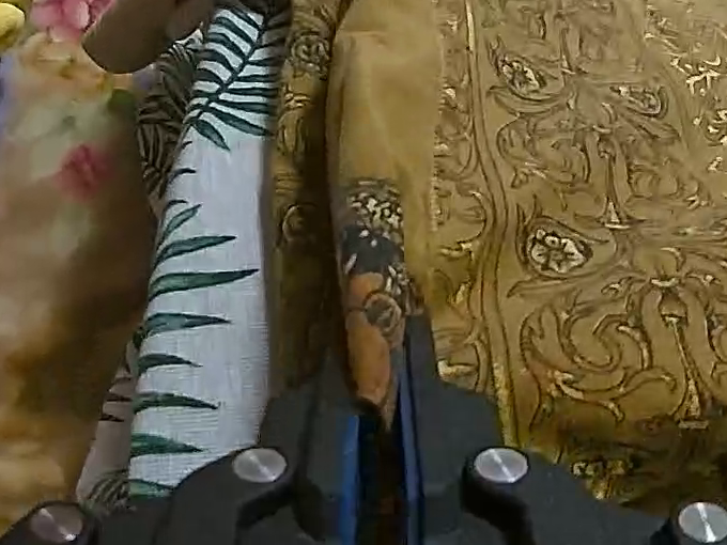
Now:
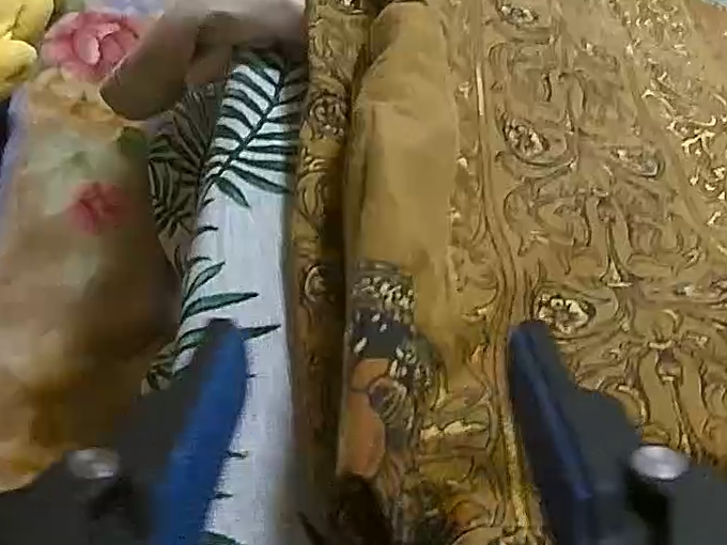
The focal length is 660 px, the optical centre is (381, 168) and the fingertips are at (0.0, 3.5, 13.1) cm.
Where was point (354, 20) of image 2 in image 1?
out of view
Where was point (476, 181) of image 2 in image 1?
[466, 114]
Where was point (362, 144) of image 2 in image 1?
[341, 74]
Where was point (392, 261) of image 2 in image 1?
[379, 177]
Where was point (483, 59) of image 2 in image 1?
out of view
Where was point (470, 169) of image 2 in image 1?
[459, 101]
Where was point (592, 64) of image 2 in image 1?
[588, 7]
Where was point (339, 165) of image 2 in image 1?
[321, 102]
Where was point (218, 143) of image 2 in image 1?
[197, 86]
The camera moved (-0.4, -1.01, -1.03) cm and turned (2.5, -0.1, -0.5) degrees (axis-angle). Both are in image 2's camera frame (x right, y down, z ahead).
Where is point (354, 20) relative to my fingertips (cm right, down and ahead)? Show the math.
Same point in image 1: out of view, so can't triangulate
Estimated depth ≈ 23.3 cm
Right of the camera = (x − centre x) × depth ÷ focal length = (354 − 381) × 23.3 ÷ 660 = -1.0 cm
Down from the camera = (y − centre y) × depth ÷ focal length = (20 − 168) × 23.3 ÷ 660 = -5.2 cm
Offset = (right, down, depth) − fingertips = (-1.0, -5.2, 23.3) − (0.0, 3.5, 13.1) = (-1.0, -8.7, 10.2) cm
Between the fingers? no
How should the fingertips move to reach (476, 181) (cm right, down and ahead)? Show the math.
Same point in image 1: (466, 114)
Lens distortion: small
Without the rotation = (466, 114) rotated by (-2.5, 0.1, 0.5) degrees = (467, 144)
Shift in y = 144 − 181 = -37 px
Pixels from centre = 144 − 168 = -24 px
Depth = (focal length × move down − pixels from centre × move ahead) ÷ shift = (660 × (-1.01) − (-24) × (-1.03)) ÷ (-37) = (-666.6 − 24.72) ÷ (-37) = -691.32 ÷ (-37) = 18.7 cm
Right of the camera = (x − centre x) × depth ÷ focal length = (476 − 381) × 18.7 ÷ 660 = 2.7 cm
Down from the camera = (y − centre y) × depth ÷ focal length = (181 − 168) × 18.7 ÷ 660 = 0.4 cm
Offset = (right, down, depth) − fingertips = (2.7, 0.4, 18.7) − (0.0, 3.5, 13.1) = (2.7, -3.1, 5.6) cm
Between the fingers? no
